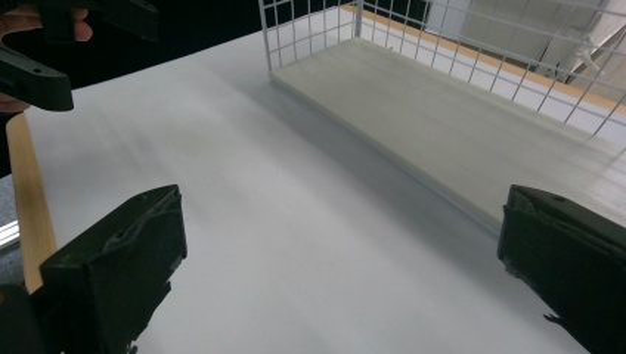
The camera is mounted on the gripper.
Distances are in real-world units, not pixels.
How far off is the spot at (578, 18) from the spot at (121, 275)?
approx. 178.1 cm

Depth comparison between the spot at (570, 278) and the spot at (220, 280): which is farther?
the spot at (220, 280)

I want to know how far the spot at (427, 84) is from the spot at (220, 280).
approx. 29.6 cm

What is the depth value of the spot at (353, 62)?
approx. 40.3 cm

